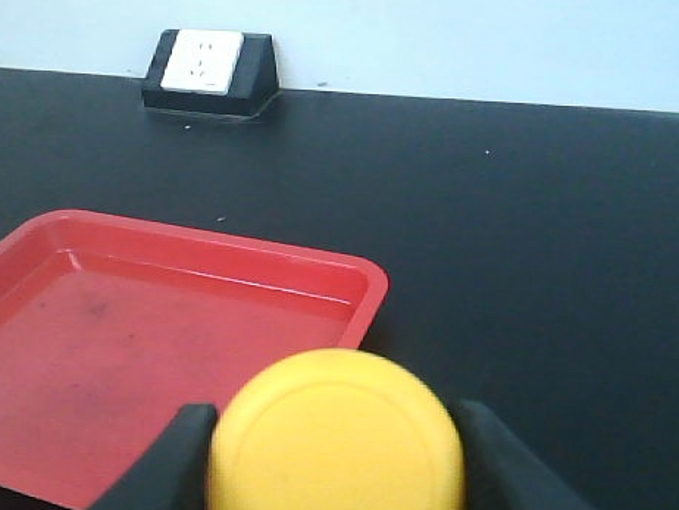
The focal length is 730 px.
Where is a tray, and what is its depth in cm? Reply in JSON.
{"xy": [36, 374], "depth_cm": 52.2}
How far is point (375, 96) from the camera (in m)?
0.89
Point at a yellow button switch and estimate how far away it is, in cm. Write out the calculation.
Position in the image: (337, 465)
Edge pixels: (210, 474), (462, 504)
Span in the image = sqrt((462 - 210)^2 + (504 - 474)^2) = 254 px
Actual span: about 3.5 cm
Depth = focal length * actual span / span in the image = 730 * 3.5 / 254 = 10.1 cm
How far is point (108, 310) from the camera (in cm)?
57.5
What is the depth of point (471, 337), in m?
0.53
